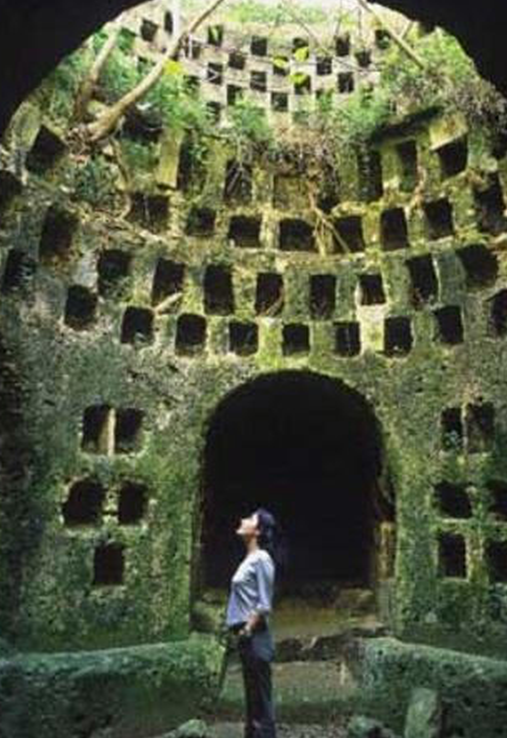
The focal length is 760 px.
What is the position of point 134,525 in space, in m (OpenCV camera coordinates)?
(-1.69, 2.22, 10.63)

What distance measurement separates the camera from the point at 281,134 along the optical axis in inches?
490

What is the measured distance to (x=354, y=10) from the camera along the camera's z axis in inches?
521

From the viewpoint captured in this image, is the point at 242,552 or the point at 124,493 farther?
the point at 242,552

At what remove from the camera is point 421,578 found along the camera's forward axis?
1058 centimetres

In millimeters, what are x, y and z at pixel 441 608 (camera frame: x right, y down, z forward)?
(2613, 3342, 10312)

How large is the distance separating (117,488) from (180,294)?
310cm

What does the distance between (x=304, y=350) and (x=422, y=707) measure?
5422 millimetres

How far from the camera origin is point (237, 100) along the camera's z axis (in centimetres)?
1275

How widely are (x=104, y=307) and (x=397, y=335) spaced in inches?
176

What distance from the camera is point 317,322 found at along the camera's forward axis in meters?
11.9

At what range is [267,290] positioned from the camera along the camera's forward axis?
12234 mm

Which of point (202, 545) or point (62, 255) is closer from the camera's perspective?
point (62, 255)

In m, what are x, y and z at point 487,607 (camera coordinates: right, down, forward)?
(3.11, 3.16, 9.82)

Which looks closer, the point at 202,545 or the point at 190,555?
the point at 190,555

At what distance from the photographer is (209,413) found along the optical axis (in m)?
11.3

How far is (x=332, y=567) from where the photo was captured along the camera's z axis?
45.4 ft

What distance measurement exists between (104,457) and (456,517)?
5.05 metres

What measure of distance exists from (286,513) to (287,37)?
8.61m

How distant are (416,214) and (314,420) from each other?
4.05 m

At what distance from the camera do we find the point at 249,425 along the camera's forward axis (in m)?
13.8
